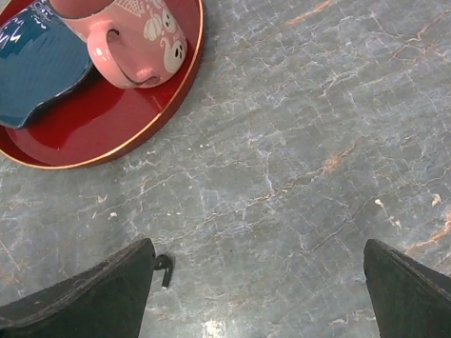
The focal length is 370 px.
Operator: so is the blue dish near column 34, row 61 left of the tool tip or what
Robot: Yep.
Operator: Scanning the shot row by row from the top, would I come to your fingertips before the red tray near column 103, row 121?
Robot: Nope.
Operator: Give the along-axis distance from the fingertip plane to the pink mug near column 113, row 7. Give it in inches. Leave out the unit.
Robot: 9.3
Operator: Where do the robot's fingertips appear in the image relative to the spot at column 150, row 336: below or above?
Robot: Above.
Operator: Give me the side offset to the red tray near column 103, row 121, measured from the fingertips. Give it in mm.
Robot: left: 177
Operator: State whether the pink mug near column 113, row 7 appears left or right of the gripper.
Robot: left
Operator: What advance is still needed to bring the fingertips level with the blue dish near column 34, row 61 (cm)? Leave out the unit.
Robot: 33.6
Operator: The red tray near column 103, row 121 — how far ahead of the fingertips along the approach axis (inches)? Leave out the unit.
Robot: 10.1
